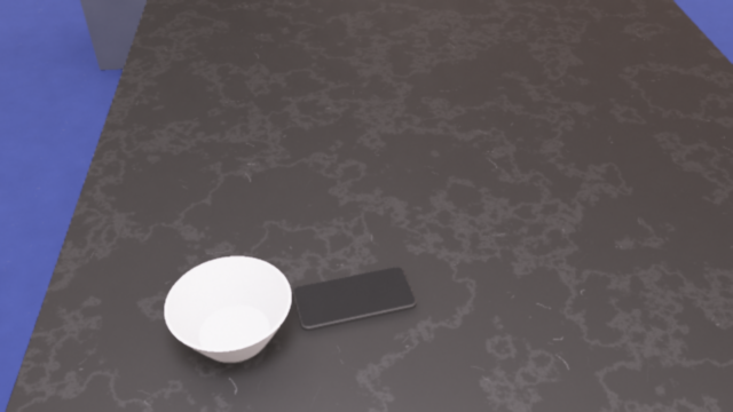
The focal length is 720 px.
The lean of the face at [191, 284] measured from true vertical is 25°.
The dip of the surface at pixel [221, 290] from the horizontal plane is 62°.
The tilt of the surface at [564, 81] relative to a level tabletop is 0°.
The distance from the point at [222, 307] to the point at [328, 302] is 14 cm.
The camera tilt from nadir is 49°.
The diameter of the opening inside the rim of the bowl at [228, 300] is 15 cm.
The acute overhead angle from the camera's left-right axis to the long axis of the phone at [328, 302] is 15°.
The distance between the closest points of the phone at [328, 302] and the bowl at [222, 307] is 3 cm.
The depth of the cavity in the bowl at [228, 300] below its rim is 6 cm.
